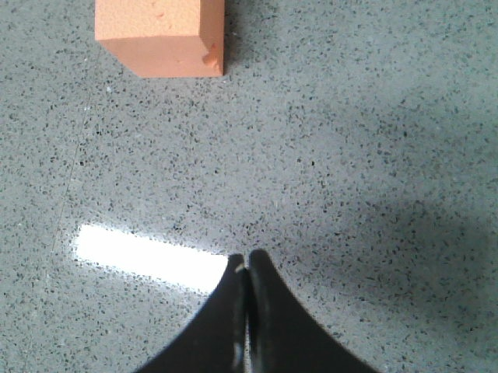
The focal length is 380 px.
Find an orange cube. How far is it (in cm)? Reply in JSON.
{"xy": [159, 38], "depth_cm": 20.8}
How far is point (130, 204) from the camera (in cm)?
26.5
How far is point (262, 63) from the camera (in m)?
0.260
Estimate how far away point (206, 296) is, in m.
0.251
